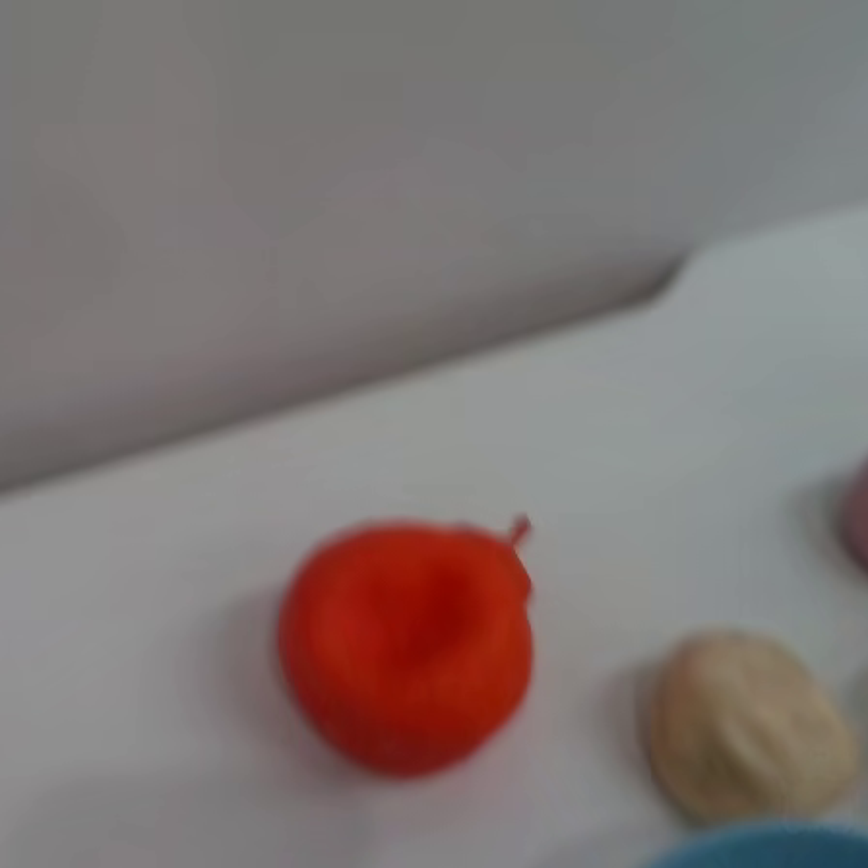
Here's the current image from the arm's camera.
- For a 180 mm opening, is the red-orange hollow fruit toy narrow enough? Answer yes or no.
- Yes.
- Tell me the distance from the viewpoint to the red-orange hollow fruit toy. Roughly is fine. Reply in plain English.
- 361 mm from the camera.
